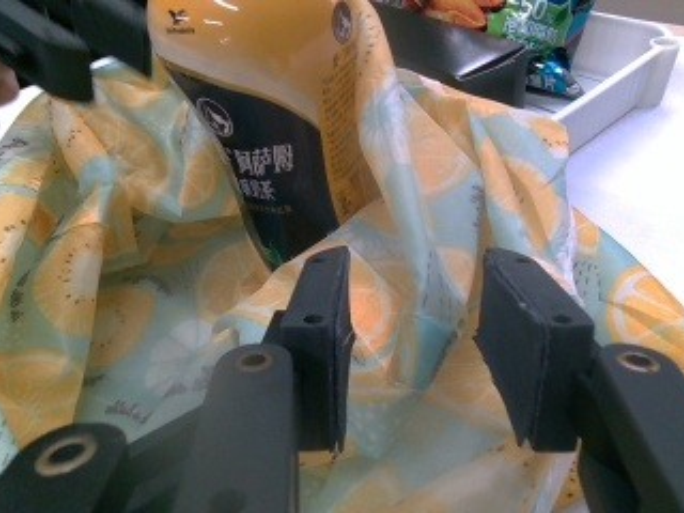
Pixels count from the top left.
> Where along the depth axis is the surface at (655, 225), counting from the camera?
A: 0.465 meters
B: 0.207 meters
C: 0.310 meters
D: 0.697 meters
B
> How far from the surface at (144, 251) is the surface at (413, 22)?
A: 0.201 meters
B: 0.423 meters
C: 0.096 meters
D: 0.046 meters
A
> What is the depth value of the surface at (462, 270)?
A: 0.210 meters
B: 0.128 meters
B
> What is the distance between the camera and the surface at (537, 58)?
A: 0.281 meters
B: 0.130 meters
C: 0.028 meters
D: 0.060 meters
A
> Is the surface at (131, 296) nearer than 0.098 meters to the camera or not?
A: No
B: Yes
A
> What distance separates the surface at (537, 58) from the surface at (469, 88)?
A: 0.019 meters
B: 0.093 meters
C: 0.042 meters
B
